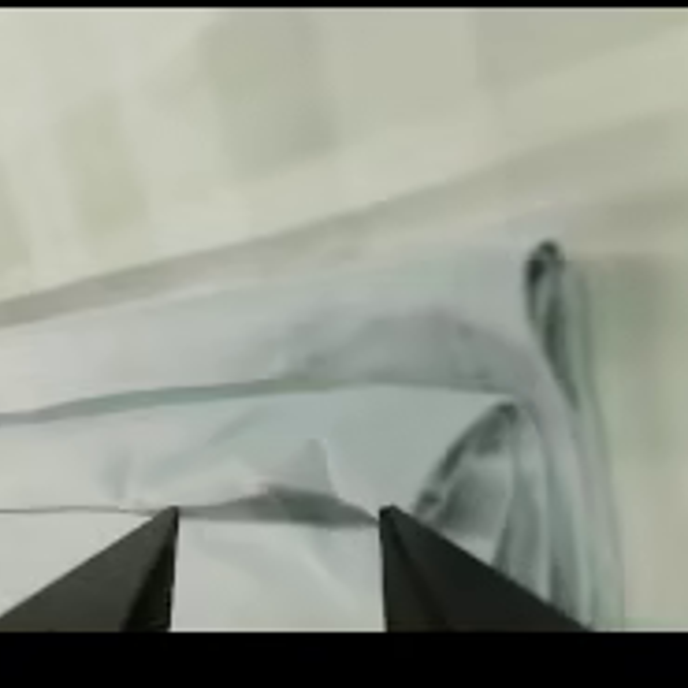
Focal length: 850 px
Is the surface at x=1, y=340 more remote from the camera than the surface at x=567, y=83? Yes
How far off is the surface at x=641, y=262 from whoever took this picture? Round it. 7 in
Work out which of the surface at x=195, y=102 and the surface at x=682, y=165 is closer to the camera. The surface at x=682, y=165
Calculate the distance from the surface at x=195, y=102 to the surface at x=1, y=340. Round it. 6 in
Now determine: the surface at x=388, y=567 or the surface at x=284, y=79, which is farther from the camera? The surface at x=284, y=79
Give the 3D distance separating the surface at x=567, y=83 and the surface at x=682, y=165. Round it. 1 in
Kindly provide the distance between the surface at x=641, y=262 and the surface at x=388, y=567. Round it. 3 in
